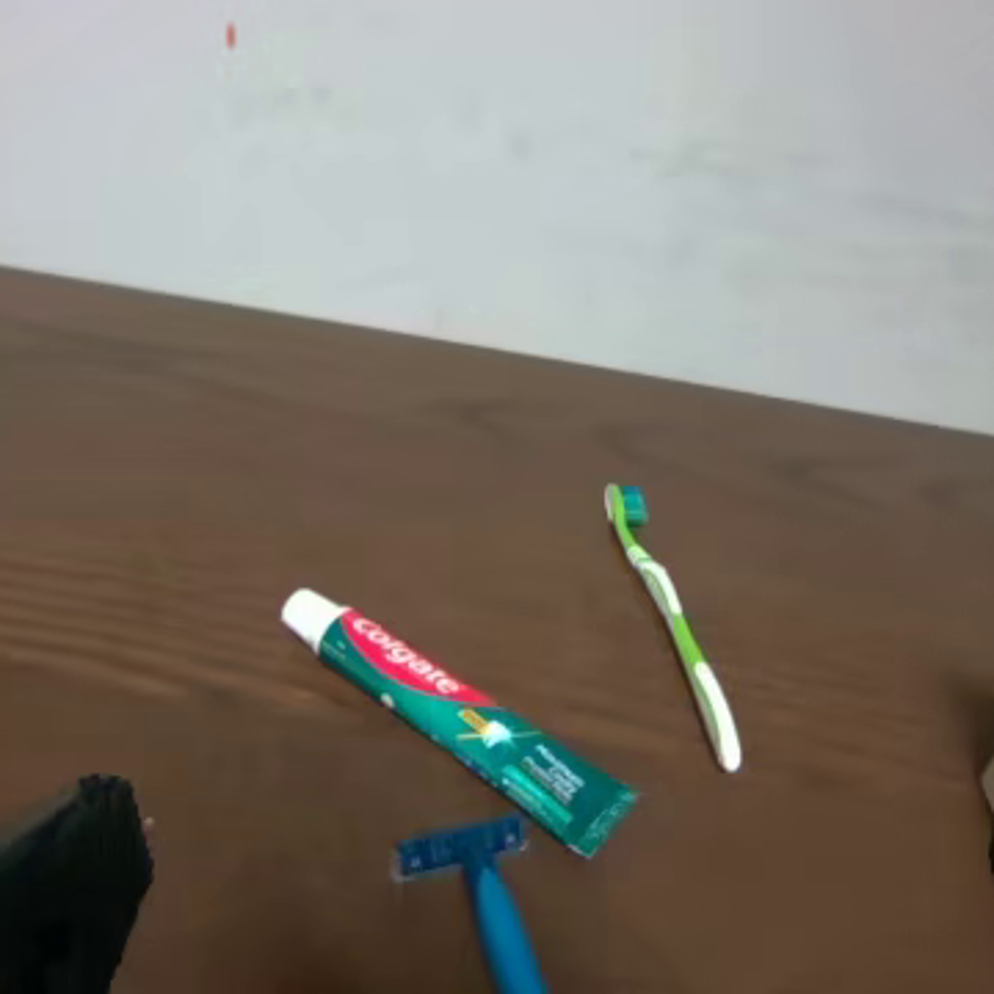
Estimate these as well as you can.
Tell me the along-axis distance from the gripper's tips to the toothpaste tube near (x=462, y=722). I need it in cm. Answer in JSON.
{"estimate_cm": 17.1}
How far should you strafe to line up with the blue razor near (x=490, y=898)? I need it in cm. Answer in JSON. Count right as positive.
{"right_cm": -1.6}
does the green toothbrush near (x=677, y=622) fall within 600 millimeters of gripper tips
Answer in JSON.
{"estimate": true}
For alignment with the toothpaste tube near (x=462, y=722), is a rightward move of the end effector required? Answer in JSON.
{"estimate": false}
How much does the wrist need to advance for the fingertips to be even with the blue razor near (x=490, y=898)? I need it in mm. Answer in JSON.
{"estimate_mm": 105}
